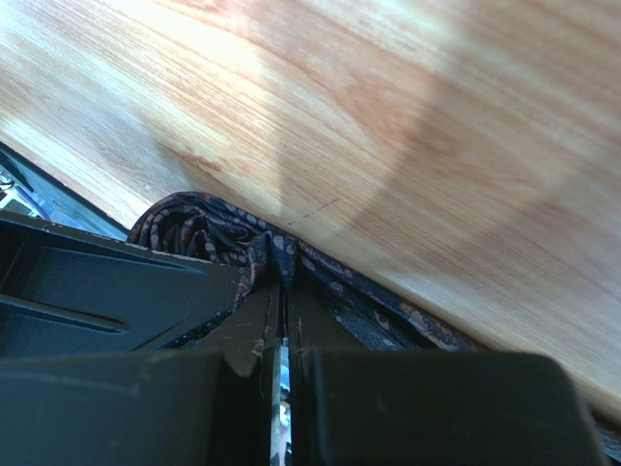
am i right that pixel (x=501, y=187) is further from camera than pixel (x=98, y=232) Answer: no
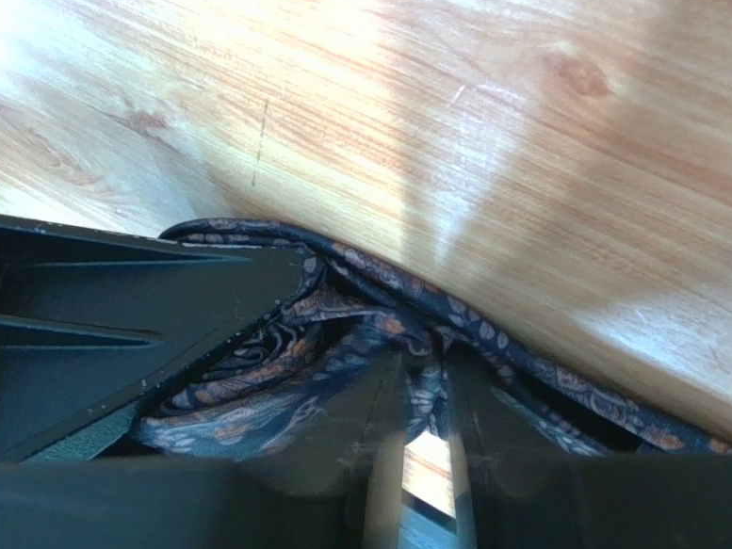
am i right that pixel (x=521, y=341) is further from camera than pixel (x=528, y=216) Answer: yes
